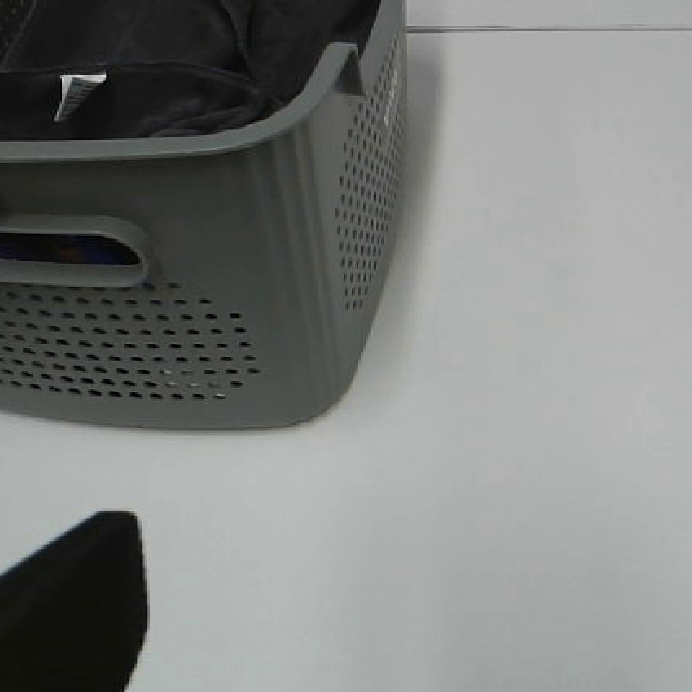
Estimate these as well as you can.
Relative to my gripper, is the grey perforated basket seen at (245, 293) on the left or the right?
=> Hmm, left.
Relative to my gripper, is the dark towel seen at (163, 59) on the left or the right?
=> Hmm, left.
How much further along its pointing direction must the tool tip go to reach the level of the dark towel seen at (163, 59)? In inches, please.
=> The dark towel seen at (163, 59): 16.3in.
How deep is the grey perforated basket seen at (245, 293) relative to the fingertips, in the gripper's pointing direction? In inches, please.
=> That'd be 8.7in.
